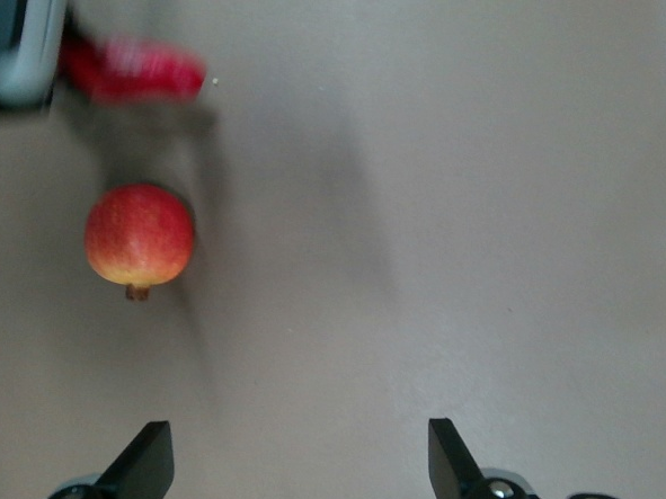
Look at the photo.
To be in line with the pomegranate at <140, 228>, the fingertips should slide 119 millimeters to the left.
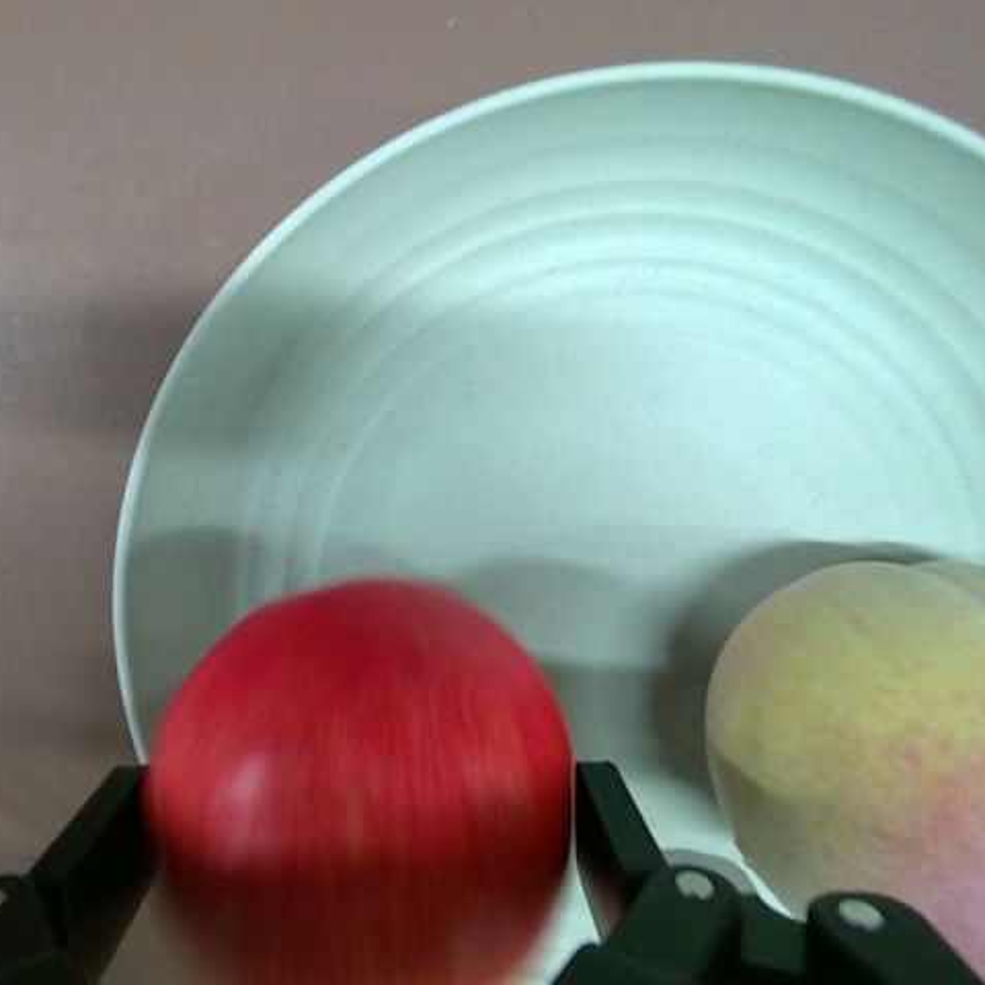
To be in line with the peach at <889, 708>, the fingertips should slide 86 millimeters to the right.
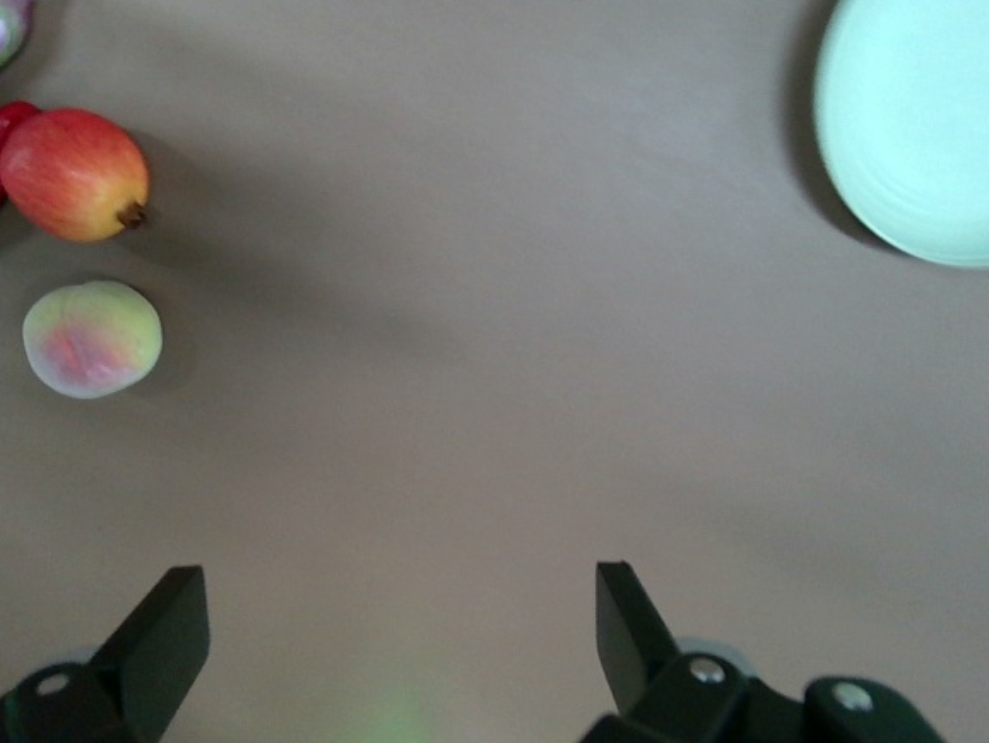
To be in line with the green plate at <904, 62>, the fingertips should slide 290 millimeters to the right.
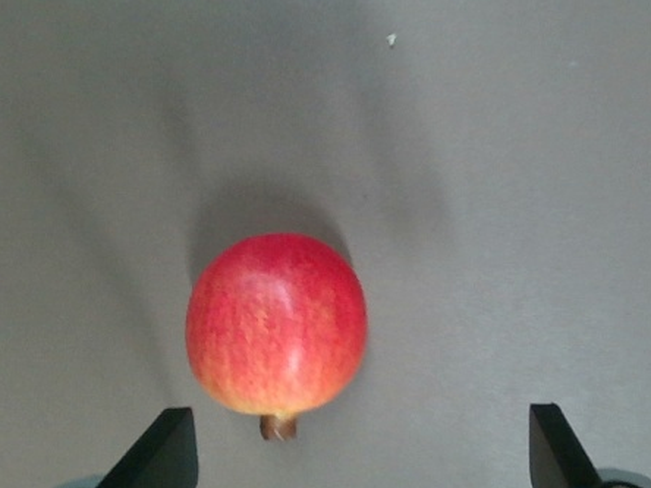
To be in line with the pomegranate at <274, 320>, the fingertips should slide 36 millimeters to the left.
